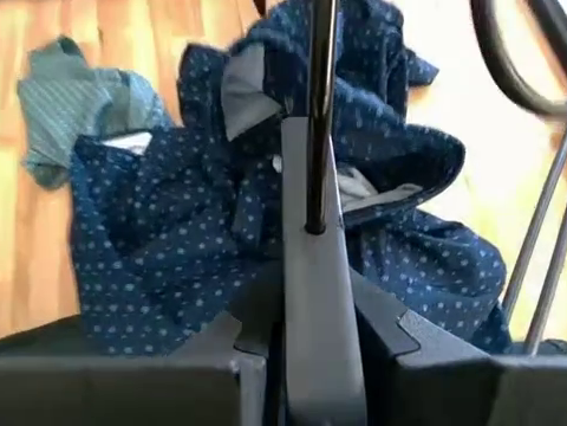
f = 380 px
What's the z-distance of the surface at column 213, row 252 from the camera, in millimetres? Depth: 284 millimetres.
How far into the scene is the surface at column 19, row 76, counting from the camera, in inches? 16.9 inches from the camera.
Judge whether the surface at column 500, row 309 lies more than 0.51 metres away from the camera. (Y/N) N
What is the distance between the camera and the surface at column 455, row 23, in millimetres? 477 millimetres, roughly.
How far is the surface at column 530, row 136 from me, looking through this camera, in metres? Depth: 0.424 metres.
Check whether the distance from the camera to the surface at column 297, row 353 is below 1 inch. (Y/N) N
